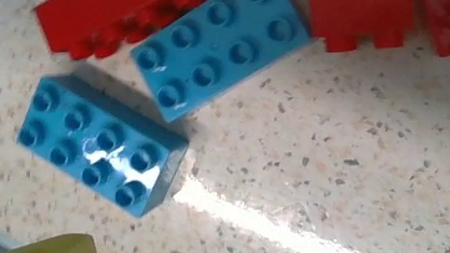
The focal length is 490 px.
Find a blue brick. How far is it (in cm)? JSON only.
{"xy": [94, 137], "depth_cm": 19.1}
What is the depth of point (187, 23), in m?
0.180
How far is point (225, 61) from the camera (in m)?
0.177
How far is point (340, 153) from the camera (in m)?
0.188
